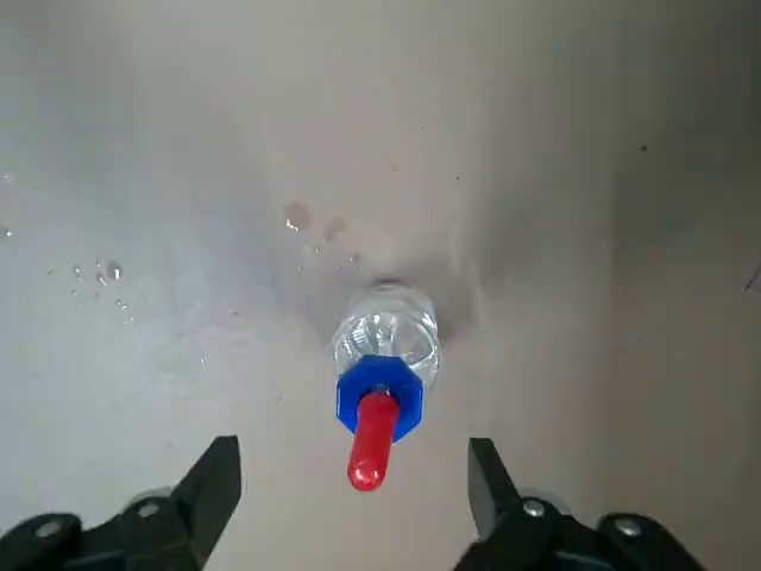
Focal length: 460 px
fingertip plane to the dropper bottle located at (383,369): 29 mm
